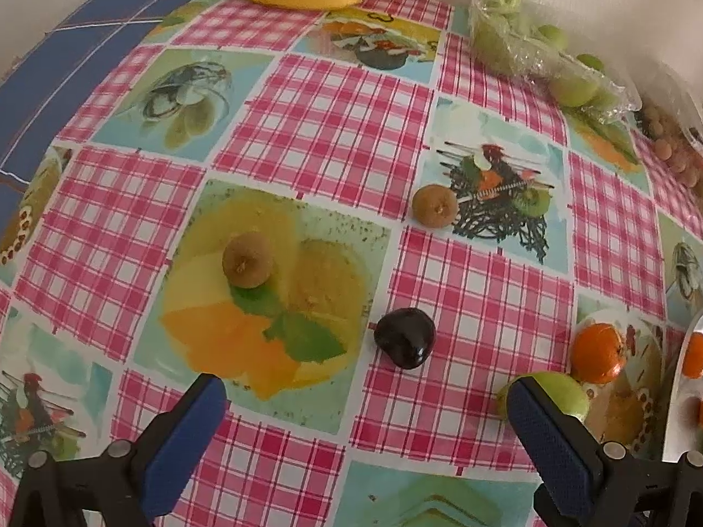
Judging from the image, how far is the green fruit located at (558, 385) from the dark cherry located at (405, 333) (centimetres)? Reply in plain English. The distance separating the green fruit located at (558, 385) and the dark cherry located at (405, 333) is roughly 8.1 centimetres.
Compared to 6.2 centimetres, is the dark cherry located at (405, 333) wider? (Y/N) N
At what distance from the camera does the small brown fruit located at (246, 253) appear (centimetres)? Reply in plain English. In camera coordinates, the small brown fruit located at (246, 253) has a depth of 14.8 centimetres.
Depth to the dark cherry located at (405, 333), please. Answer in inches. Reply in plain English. In camera coordinates, the dark cherry located at (405, 333) has a depth of 5.9 inches.
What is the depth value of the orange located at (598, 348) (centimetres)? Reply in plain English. The range from the camera to the orange located at (598, 348) is 15.5 centimetres.
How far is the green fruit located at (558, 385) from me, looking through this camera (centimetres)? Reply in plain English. The green fruit located at (558, 385) has a depth from the camera of 13.9 centimetres.
